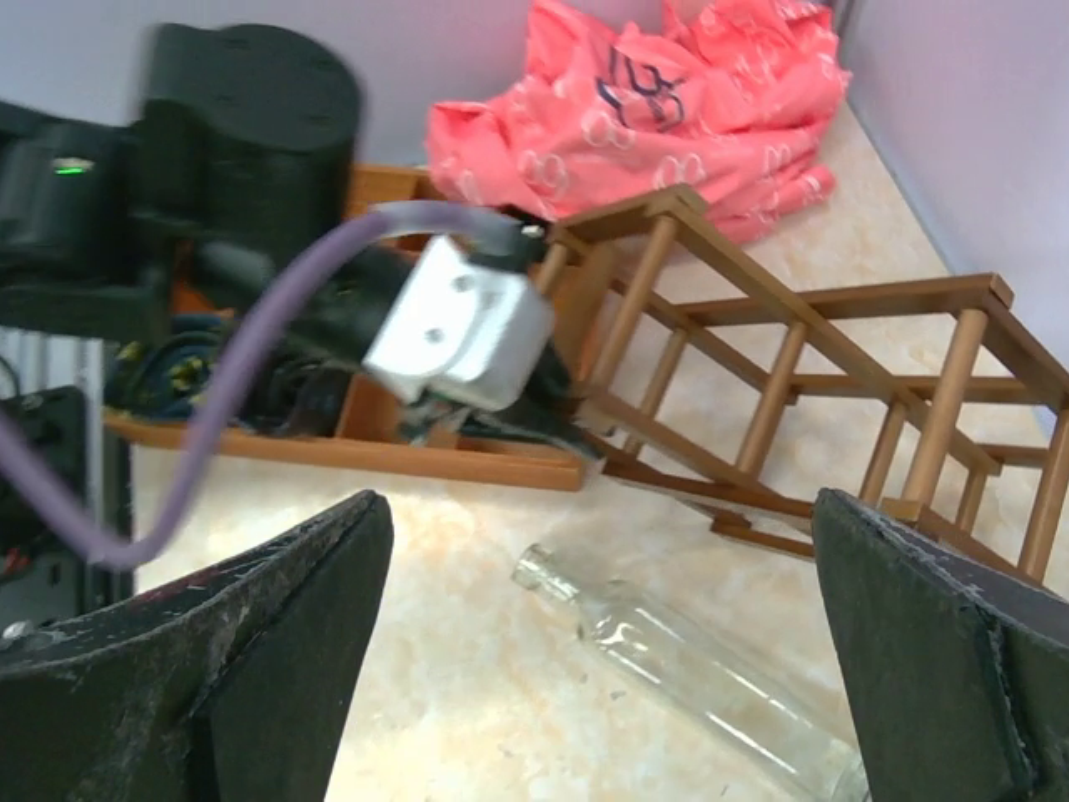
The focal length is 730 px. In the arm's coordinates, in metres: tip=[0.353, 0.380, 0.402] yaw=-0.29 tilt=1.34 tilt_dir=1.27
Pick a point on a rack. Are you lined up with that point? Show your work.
Rack: at (663, 216)
Spot straight below the gripper: (575, 691)
Gap right in the image ≈ 0.033 m
Gap up in the image ≈ 0.197 m
Image right, in the arm's axes = (cos(yaw), sin(yaw)) = (cos(-0.29), sin(-0.29)) = (0.958, -0.286)
Image up, in the arm's axes = (-sin(yaw), cos(yaw)) = (0.286, 0.958)
Move = gap right · image right + gap up · image up = 0.033 · (0.958, -0.286) + 0.197 · (0.286, 0.958) = (0.088, 0.179) m
Target = tip + move = (0.353, 0.380) + (0.088, 0.179) = (0.441, 0.559) m
Length of the move = √(0.088² + 0.179²) = 0.199 m
Lined up (within 0.02 m)? 0.199 ≥ 0.02, so no
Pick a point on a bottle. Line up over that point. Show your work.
Bottle: at (658, 647)
Spot straight below the gripper: (575, 691)
Gap right in the image ≈ 0.057 m
Gap up in the image ≈ 0.030 m
Image right, in the arm's axes = (cos(yaw), sin(yaw)) = (cos(-0.29), sin(-0.29)) = (0.958, -0.286)
Image up, in the arm's axes = (-sin(yaw), cos(yaw)) = (0.286, 0.958)
Move = gap right · image right + gap up · image up = 0.057 · (0.958, -0.286) + 0.030 · (0.286, 0.958) = (0.063, 0.012) m
Target = tip + move = (0.353, 0.380) + (0.063, 0.012) = (0.416, 0.392) m
Length of the move = √(0.063² + 0.012²) = 0.064 m
Lined up already (within 0.02 m)? 0.064 ≥ 0.02, so no
